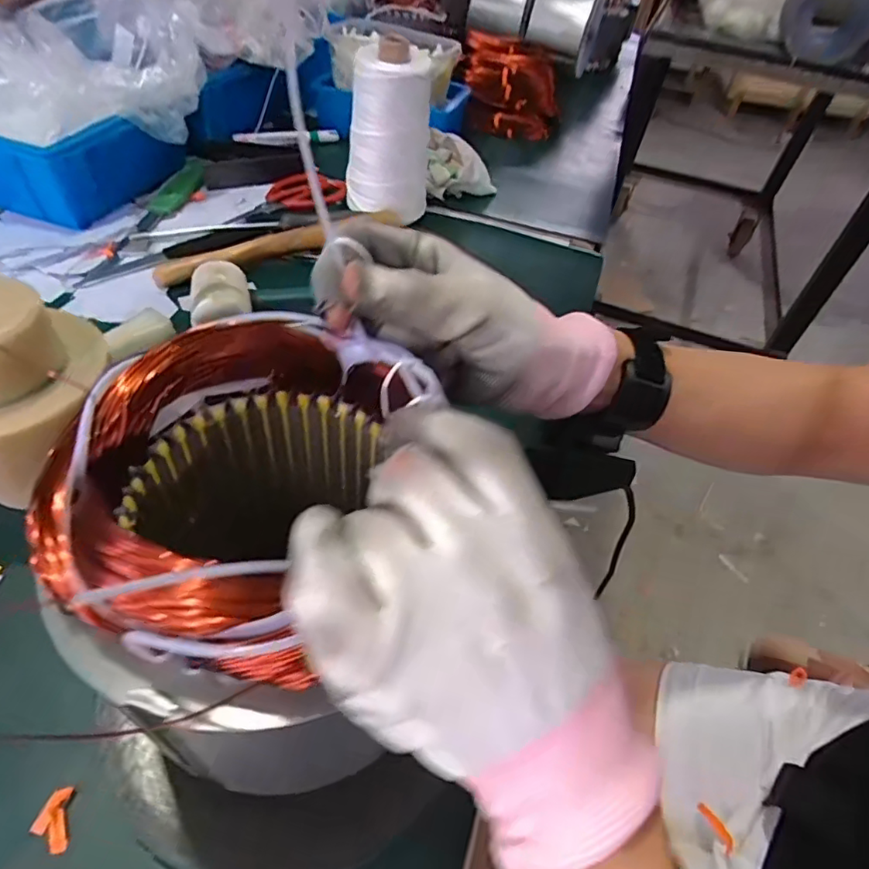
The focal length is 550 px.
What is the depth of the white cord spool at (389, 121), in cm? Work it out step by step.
Opposite edges: (410, 44), (399, 222)
Actual size ≈ 19.3 cm
Size in pixels = √((410 − 399)² + (222 − 44)²) = 178 px
Depth = focal length × actual size / size in pixels = 550 × 19.3 / 178 = 59.6 cm
